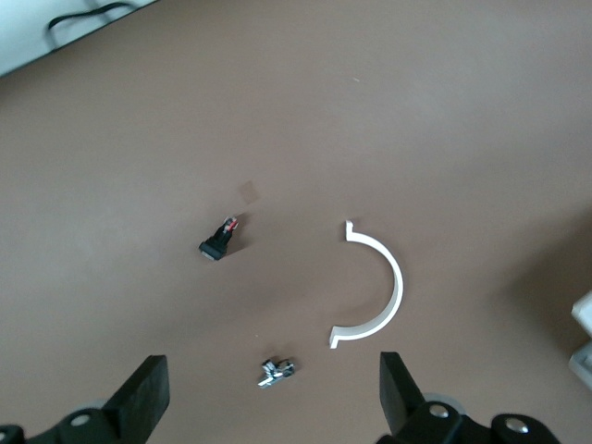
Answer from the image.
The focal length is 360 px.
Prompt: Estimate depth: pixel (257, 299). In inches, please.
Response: 21.5in

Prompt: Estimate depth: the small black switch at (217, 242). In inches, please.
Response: 19.6in

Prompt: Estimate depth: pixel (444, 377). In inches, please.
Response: 22.0in

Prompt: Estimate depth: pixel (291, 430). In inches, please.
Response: 23.1in

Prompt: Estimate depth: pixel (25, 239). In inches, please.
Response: 21.4in

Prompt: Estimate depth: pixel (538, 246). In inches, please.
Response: 20.2in

